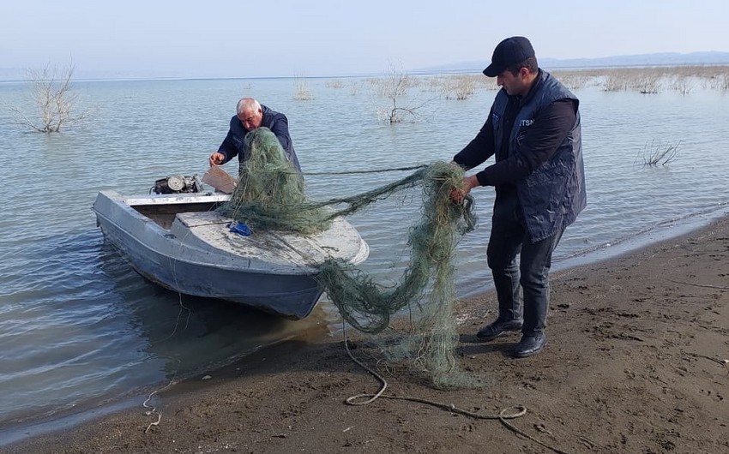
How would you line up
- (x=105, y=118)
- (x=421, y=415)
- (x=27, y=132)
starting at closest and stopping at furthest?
(x=421, y=415) < (x=27, y=132) < (x=105, y=118)

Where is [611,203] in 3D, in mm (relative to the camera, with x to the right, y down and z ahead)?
(4645, -443, 11211)

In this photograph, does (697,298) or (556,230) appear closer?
(556,230)

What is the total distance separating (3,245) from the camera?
8875 mm

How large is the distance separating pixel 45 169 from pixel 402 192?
1327cm

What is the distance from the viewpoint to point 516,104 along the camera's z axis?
406 cm

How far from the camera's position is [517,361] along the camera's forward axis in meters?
4.41

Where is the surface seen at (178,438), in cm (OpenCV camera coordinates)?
(-122, 139, 392)

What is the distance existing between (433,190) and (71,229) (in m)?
7.66

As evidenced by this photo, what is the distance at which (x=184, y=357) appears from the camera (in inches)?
219

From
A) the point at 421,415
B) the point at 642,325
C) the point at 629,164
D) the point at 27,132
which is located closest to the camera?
the point at 421,415

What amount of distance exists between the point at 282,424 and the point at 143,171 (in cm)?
1200

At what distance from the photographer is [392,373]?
14.5 feet

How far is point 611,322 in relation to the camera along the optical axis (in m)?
5.19

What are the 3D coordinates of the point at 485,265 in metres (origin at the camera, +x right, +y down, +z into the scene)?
(1.60, 0.50, 7.88)

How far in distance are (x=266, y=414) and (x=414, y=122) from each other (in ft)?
71.5

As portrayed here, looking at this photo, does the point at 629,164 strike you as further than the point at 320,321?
Yes

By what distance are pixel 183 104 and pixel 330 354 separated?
39148 mm

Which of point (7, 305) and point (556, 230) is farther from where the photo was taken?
point (7, 305)

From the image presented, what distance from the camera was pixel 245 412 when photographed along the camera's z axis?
4164 mm

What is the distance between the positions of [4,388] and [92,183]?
29.1 ft

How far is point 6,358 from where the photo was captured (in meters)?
5.64

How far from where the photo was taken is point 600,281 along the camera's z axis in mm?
6750
